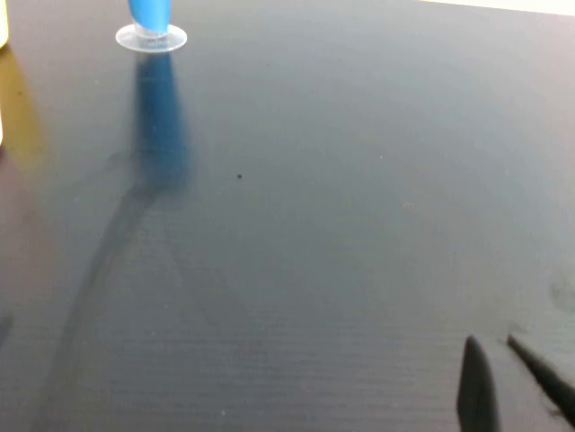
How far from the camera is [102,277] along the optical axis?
228mm

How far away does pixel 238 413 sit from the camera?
0.19 metres

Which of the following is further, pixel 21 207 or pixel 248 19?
pixel 248 19

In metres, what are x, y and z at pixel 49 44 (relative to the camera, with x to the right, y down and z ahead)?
(-0.169, -0.130, 0.402)

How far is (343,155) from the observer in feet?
1.04

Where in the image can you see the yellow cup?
(3, 26)

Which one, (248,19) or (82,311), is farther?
(248,19)

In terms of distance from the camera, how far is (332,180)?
0.979 ft

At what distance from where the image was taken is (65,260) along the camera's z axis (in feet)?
0.76

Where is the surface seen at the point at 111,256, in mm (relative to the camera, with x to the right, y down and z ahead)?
(-74, 15, 238)

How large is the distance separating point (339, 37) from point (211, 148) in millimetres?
206

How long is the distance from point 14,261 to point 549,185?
0.28 metres

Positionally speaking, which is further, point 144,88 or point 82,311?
point 144,88

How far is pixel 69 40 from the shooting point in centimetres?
40.9

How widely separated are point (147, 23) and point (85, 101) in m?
0.11

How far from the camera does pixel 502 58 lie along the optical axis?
1.472ft

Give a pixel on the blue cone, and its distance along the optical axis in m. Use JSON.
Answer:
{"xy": [148, 13], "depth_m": 0.415}

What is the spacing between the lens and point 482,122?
361 millimetres

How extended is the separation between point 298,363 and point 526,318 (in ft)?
0.33
